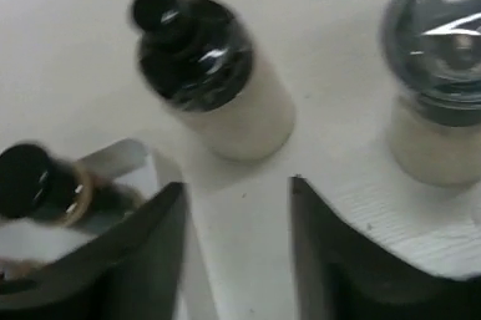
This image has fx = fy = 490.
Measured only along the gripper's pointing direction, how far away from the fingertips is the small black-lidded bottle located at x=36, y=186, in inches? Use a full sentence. The axial distance from the jaws to the small black-lidded bottle located at x=36, y=186 is 2.1 inches.
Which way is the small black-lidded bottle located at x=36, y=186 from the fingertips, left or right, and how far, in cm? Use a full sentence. For the fingers to line up with the small black-lidded bottle located at x=36, y=186, the hand should shift 10.2 centimeters left.
